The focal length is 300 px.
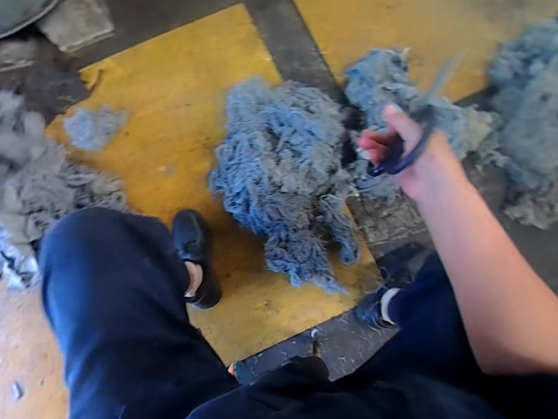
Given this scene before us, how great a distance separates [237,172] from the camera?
0.80 m

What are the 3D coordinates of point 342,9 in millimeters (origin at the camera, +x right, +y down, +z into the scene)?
(207, -650, 989)

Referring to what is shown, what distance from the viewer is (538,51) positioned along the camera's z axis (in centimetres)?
88.7

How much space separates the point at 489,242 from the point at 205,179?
28.52 inches

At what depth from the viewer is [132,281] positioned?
1.308 ft

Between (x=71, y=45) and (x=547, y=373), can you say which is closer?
(x=547, y=373)

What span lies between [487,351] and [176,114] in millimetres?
934

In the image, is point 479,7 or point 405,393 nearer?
point 405,393

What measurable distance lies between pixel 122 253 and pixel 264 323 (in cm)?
50.2

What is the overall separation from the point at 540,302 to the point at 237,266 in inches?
26.15

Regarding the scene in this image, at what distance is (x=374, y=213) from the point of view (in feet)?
2.73

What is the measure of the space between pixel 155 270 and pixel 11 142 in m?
0.24

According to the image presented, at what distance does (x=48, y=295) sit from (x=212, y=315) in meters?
0.48

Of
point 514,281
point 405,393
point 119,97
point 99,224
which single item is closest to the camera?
point 405,393

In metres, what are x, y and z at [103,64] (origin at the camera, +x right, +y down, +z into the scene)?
(-0.554, -0.458, 0.959)

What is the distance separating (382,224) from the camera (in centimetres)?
82.9

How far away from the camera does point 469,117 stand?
85.1 cm

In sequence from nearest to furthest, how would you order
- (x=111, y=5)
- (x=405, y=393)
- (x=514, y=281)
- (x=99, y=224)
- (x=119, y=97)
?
(x=405, y=393) < (x=514, y=281) < (x=99, y=224) < (x=119, y=97) < (x=111, y=5)

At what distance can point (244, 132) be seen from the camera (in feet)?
2.79

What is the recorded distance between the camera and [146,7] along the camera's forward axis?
105.4 cm

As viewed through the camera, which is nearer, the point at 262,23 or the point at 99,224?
the point at 99,224

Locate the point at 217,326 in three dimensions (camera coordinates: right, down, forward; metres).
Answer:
(-0.163, 0.310, 0.803)

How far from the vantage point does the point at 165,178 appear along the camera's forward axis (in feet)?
2.91
